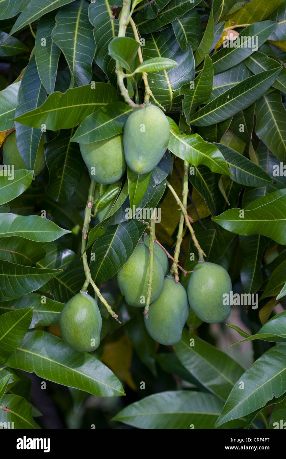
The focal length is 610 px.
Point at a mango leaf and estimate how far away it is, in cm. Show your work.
Pixel: (63, 365)
Edges: (18, 346), (123, 391)
Apparent size = √((123 - 18)² + (391 - 346)²) = 114 px
True size ≈ 18.0 cm
Depth = focal length × true size / apparent size = 610 × 18.0 / 114 = 96.3 cm
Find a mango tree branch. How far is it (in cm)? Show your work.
Pixel: (84, 255)
Edges: (91, 179), (117, 321)
Apparent size = √((117 - 91)² + (321 - 179)²) = 144 px
True size ≈ 21.6 cm
Depth = focal length × true size / apparent size = 610 × 21.6 / 144 = 91.5 cm
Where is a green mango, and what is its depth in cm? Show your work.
Pixel: (145, 138)
Edges: (138, 174), (151, 105)
Apparent size = √((151 - 138)² + (174 - 105)²) = 70 px
True size ≈ 9.3 cm
Depth = focal length × true size / apparent size = 610 × 9.3 / 70 = 81.0 cm
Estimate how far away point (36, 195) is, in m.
1.24
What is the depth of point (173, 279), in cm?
97.7
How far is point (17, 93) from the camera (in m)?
0.91
